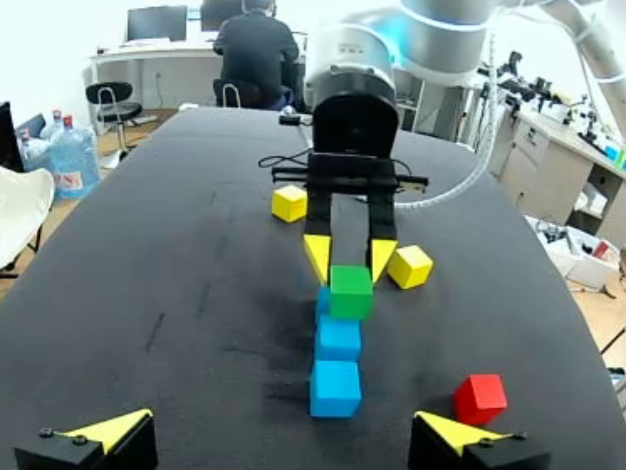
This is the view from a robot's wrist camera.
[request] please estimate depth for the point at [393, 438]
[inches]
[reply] Roughly 8.6 inches from the viewpoint.
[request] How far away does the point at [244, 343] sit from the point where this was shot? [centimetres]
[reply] Roughly 26.9 centimetres from the viewpoint.
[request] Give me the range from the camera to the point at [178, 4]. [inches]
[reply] 98.4 inches or so.
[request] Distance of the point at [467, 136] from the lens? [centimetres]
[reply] 253.5 centimetres or so.
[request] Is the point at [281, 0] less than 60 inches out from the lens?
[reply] no
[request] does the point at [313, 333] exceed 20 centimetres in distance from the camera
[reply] yes
